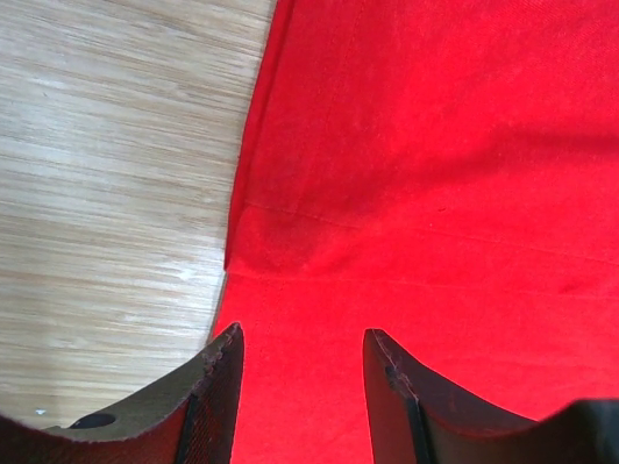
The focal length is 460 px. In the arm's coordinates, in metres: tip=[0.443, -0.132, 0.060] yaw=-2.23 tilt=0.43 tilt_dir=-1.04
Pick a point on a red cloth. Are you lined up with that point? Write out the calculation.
Red cloth: pixel (461, 183)
Spot straight below the gripper: (287, 275)
Offset right in the image ≈ 0.070 m
Offset up in the image ≈ 0.037 m
Image right, in the arm's axes = (cos(yaw), sin(yaw)) = (cos(-2.23), sin(-2.23)) = (-0.612, -0.790)
Image up, in the arm's axes = (-sin(yaw), cos(yaw)) = (0.790, -0.612)
Move = offset right × image right + offset up × image up = 0.070 × (-0.612, -0.790) + 0.037 × (0.790, -0.612) = (-0.014, -0.078) m
Target = tip + move = (0.443, -0.132) + (-0.014, -0.078) = (0.429, -0.210) m
Distance to move = √((-0.014)² + (-0.078)²) = 0.079 m
Lined up (within 0.02 m)? 0.079 ≥ 0.02, so no
